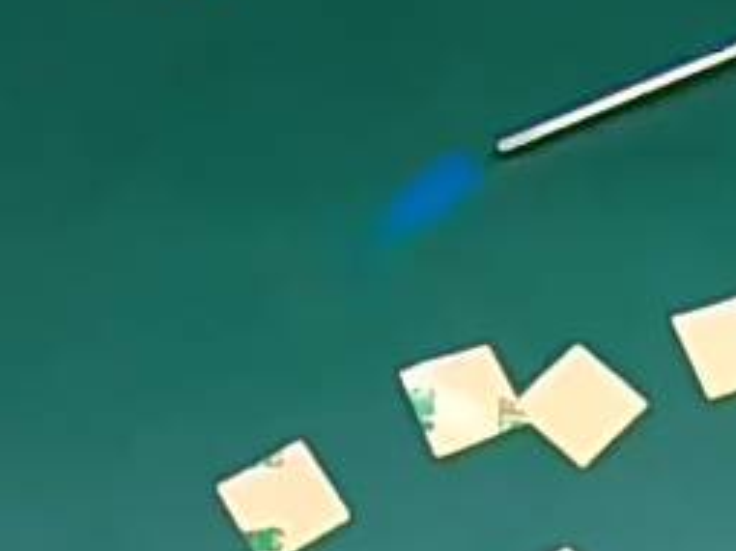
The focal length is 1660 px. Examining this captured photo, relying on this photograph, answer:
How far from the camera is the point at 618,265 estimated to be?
10.57 inches

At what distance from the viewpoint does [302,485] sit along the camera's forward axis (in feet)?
0.83

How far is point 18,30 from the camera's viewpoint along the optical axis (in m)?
0.30

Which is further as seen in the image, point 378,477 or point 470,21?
point 470,21

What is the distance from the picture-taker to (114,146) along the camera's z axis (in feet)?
0.93

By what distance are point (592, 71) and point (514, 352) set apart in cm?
5.5

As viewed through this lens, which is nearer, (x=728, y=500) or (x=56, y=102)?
(x=728, y=500)

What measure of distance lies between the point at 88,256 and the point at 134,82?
36mm

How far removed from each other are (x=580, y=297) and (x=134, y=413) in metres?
0.07

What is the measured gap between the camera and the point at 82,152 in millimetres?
284

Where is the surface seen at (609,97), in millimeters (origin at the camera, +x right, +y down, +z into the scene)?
(41, -30, 283)

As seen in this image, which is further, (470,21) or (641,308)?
(470,21)

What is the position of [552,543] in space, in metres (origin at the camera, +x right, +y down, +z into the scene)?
(0.028, 0.040, 0.246)

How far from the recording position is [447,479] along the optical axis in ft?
0.83

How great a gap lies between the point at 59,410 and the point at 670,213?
0.10m

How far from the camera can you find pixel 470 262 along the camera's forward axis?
271 mm

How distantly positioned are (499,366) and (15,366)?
0.253ft

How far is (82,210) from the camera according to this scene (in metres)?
0.28

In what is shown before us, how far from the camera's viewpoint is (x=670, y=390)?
0.26 m

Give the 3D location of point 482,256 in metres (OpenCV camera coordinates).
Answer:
(0.019, -0.003, 0.271)
